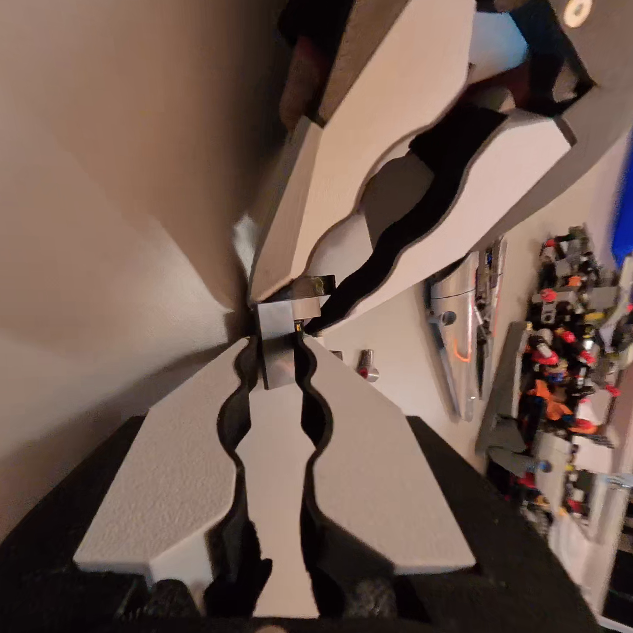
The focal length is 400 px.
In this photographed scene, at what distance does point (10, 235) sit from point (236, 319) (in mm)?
74

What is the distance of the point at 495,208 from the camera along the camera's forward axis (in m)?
0.145

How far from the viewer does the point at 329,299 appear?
0.539ft

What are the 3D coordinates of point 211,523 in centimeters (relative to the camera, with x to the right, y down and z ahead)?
(-1.9, 3.6, 6.2)

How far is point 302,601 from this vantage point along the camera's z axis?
0.540 ft

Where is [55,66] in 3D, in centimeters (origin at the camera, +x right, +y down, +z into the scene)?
(-7.4, -6.9, 11.5)

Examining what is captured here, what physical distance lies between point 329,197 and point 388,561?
99 millimetres

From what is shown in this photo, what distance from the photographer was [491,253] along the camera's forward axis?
0.794 feet

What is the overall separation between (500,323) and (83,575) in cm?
29.8

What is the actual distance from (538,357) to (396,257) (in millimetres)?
207

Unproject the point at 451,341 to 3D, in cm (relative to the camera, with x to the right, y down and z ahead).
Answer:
(7.4, 1.7, 23.3)

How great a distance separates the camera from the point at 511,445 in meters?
0.261

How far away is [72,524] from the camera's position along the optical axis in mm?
59

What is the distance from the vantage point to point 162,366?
0.129 metres

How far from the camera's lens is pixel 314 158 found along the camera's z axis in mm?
118

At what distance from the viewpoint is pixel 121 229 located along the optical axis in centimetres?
12.4
